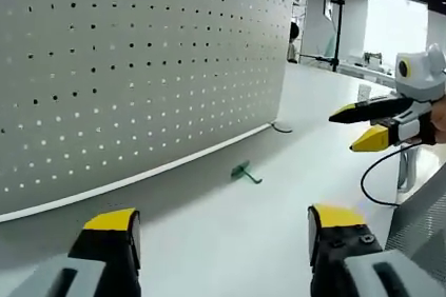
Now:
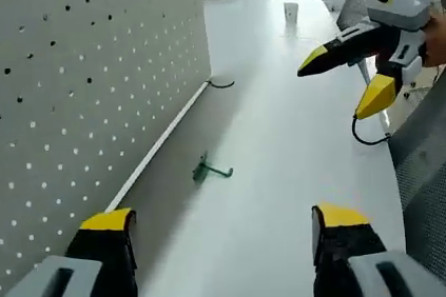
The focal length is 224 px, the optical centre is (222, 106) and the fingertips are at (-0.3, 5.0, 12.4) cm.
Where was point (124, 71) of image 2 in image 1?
[208, 85]
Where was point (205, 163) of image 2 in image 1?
[244, 169]
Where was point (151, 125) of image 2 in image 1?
[207, 134]
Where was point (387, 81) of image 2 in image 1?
[381, 129]
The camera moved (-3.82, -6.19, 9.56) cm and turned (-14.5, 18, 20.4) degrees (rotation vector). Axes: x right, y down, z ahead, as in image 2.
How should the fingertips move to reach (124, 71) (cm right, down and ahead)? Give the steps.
In image 1: (208, 85)
Lens distortion: too large to triangulate
Estimated depth ~ 24.8 cm
Right of the camera ~ -11.7 cm
Down from the camera ~ -4.3 cm
From the fingertips = (right, down, depth) - fingertips = (-11.7, -4.3, 24.8) - (-0.3, 5.0, 12.4) = (-11.4, -9.3, 12.4) cm
Would the fingertips close on that exact spot? no
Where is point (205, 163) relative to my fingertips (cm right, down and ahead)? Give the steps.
In image 1: (244, 169)
Lens distortion: small
With the camera's turn undone = (244, 169) rotated by (14.5, -18, -20.4) degrees = (185, 113)
Shift in y = 113 - 163 = -50 px
Pixels from centre = 113 - 106 = 7 px
Depth = (focal length * move down - pixels from centre * move ahead) / shift = (224 * (-6.19) - 7 * 9.56) / (-50) = (-1386.56 - 66.92) / (-50) = -1453.48 / (-50) = 29.1 cm
Right of the camera ~ -2.3 cm
Down from the camera ~ 7.7 cm
From the fingertips = (right, down, depth) - fingertips = (-2.3, 7.7, 29.1) - (-0.3, 5.0, 12.4) = (-2.0, 2.7, 16.7) cm
Would the fingertips close on that exact spot? no
